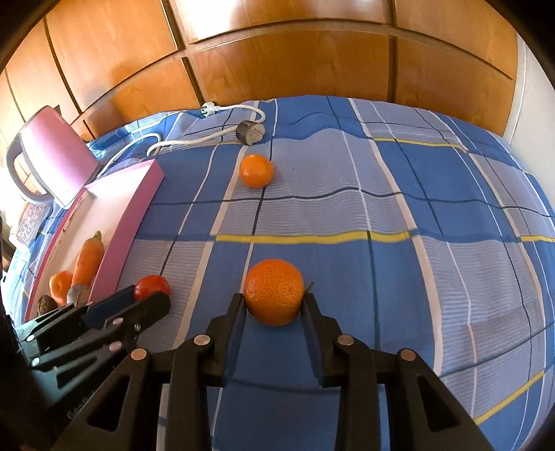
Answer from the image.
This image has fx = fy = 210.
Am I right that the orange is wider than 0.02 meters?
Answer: Yes
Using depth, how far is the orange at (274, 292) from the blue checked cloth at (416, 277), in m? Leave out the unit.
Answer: 0.103
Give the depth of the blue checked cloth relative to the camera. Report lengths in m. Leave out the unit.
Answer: 0.125
